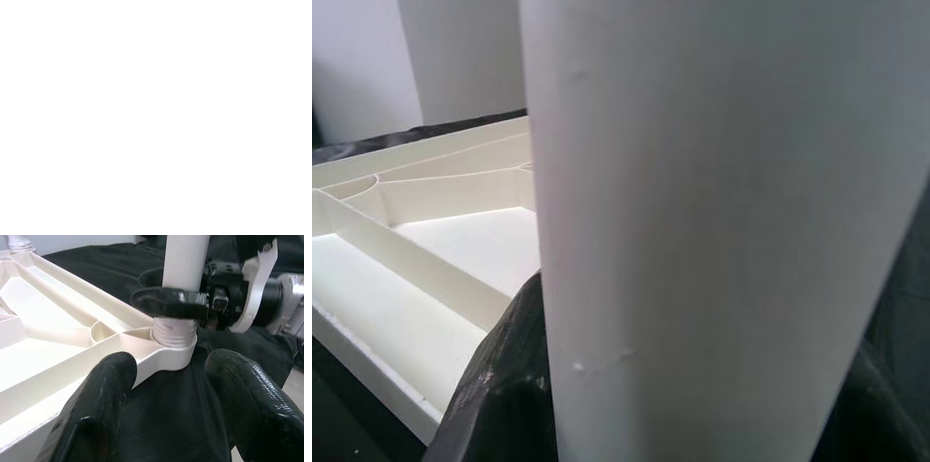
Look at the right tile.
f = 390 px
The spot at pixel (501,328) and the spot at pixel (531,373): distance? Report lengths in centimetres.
about 1.3 cm
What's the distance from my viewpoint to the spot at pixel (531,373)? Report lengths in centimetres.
about 5.6 cm
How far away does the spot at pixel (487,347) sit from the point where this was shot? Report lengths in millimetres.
about 67 mm
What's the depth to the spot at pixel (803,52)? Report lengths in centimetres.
about 4.2 cm
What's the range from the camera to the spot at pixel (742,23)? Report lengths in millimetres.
about 41 mm
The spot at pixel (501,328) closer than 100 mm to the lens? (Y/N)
Y
